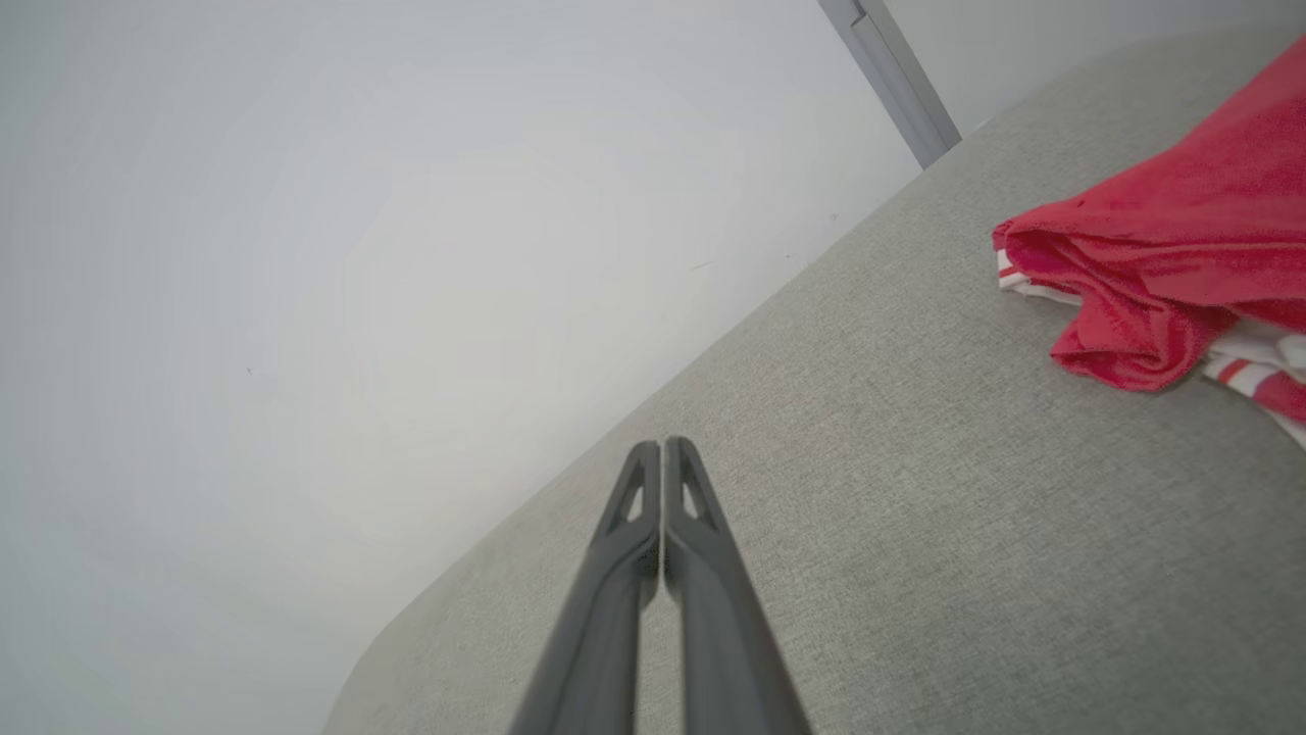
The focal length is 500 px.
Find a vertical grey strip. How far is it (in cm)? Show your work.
Position in the image: (868, 29)
Opposite edges: (871, 84), (914, 57)
Apparent span = √((914 − 871)² + (84 − 57)²) = 51 px
True span ≈ 5.2 cm
Depth = focal length × true span ÷ apparent span = 500 × 5.2 ÷ 51 = 51.0 cm
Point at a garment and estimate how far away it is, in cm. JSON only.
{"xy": [1171, 248], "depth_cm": 15.1}
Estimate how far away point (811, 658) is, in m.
0.20
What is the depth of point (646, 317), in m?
0.55
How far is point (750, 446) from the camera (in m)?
0.30
